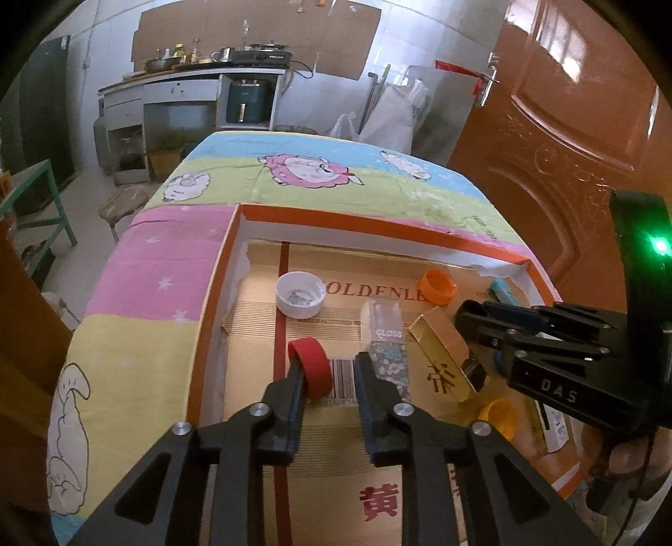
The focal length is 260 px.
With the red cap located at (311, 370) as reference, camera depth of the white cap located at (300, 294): farther.
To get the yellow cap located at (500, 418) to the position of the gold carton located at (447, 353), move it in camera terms 4.2 centimetres to the left, 4.6 centimetres up and 1.0 centimetres forward.
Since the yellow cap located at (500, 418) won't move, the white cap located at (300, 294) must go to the right in the image to meet it.
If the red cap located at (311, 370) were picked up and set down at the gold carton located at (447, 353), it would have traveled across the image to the right.
